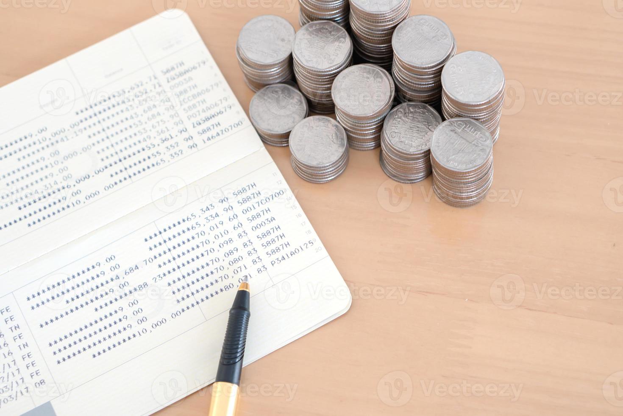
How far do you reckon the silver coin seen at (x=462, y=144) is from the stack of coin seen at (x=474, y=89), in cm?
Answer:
About 2.2 centimetres
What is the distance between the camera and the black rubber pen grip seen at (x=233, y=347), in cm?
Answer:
About 30.0 centimetres
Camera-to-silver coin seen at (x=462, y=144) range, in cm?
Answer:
About 30.7 centimetres
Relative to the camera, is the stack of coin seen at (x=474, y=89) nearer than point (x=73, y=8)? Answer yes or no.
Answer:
Yes
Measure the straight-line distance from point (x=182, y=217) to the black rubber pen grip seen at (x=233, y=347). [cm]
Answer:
About 6.3 centimetres
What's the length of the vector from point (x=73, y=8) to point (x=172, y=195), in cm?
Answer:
About 11.0 centimetres
